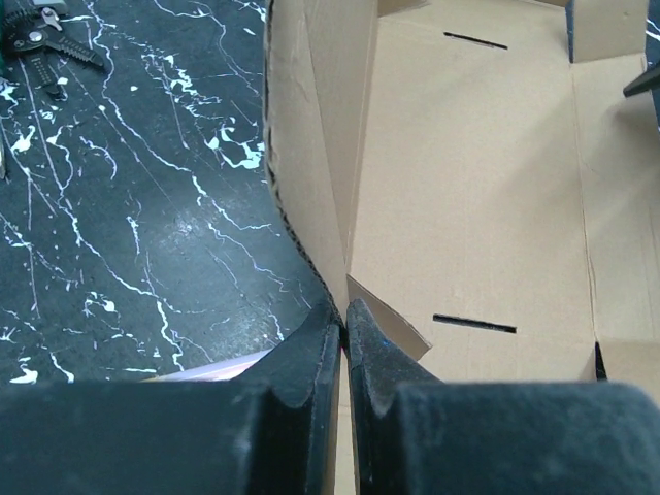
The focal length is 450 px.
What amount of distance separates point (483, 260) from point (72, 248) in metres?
0.274

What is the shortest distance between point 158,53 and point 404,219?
0.744 ft

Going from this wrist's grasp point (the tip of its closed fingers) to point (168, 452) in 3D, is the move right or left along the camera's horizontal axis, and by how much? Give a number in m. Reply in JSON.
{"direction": "left", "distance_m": 0.016}

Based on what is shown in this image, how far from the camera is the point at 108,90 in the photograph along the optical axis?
0.330 metres

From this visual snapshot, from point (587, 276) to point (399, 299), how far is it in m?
0.146

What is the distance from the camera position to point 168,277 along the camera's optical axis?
289mm

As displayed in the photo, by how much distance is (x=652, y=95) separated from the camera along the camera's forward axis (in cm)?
38.5

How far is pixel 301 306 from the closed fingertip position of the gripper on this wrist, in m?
0.147

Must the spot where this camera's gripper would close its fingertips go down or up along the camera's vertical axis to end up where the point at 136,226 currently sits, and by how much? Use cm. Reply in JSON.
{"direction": "up", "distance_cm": 3.3}

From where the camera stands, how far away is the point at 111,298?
0.281 m

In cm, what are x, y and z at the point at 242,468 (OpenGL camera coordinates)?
(-0.6, -1.5, -3.1)

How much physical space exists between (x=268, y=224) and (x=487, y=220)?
159 millimetres

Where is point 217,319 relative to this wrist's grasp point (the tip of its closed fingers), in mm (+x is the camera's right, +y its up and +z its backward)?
(-76, -26, -135)

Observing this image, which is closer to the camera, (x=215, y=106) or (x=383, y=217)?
(x=383, y=217)

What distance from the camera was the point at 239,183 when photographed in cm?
31.7

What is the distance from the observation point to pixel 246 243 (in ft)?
0.992

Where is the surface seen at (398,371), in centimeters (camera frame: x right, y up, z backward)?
(1.3, -2.3, -8.2)

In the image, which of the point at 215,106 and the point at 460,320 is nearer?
the point at 460,320

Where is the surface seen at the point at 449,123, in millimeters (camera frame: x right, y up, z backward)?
(95, 99, -350)

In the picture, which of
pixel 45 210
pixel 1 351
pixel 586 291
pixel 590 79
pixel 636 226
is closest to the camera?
pixel 1 351

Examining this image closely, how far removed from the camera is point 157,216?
302 millimetres

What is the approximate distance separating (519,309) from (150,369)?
0.800 ft

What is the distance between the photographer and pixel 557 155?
1.153ft

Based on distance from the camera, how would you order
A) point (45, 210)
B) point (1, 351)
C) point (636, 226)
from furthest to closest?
1. point (636, 226)
2. point (45, 210)
3. point (1, 351)

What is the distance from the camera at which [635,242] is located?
13.06 inches

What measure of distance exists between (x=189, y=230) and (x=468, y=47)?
0.914 feet
